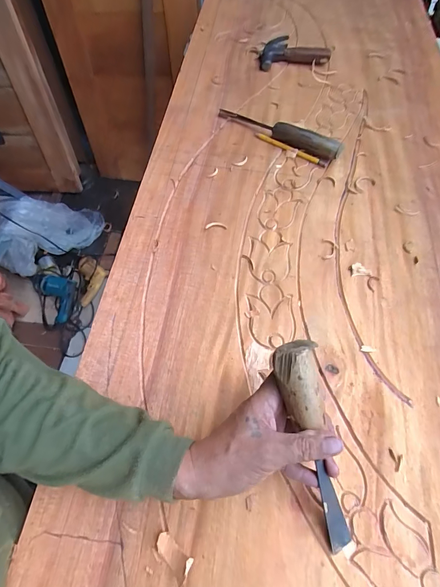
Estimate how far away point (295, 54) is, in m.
0.723
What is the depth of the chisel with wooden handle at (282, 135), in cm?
60.0
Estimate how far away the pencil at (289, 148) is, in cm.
59.6
